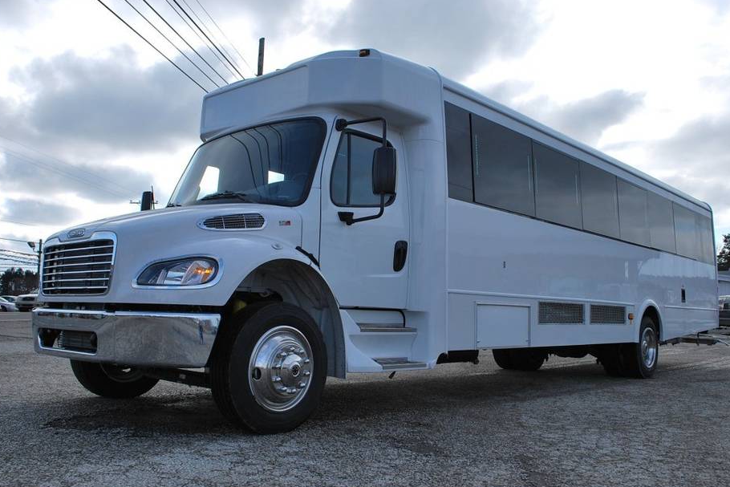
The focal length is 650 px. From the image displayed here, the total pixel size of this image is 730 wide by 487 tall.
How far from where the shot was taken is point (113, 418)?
5.30 meters

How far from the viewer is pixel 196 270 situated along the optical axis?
439 cm

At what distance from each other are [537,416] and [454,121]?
3.00 metres

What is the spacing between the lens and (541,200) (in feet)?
26.2

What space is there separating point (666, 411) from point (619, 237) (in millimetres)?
3575

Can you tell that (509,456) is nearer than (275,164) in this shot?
Yes

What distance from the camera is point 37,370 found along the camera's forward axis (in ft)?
28.5

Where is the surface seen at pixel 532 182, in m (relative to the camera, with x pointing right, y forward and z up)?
(2.01, 7.88, 0.73)

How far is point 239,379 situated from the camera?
14.5 ft

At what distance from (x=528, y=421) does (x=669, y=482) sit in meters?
2.02

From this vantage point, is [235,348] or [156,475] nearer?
[156,475]

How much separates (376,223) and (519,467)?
2.44 metres

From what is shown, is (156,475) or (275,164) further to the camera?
(275,164)

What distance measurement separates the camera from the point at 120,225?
4577 mm

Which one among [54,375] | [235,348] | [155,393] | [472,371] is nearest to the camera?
[235,348]

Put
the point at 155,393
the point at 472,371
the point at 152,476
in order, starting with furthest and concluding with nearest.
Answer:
the point at 472,371 → the point at 155,393 → the point at 152,476

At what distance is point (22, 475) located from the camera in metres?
3.55

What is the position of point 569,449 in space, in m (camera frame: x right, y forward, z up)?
(1.47, 4.72, -1.48)

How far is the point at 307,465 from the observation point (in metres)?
3.96

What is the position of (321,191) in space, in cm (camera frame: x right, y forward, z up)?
(-36, 534, 43)

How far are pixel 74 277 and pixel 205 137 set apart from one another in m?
2.39

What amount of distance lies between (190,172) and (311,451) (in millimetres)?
3026

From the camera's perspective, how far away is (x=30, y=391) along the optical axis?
6710 mm
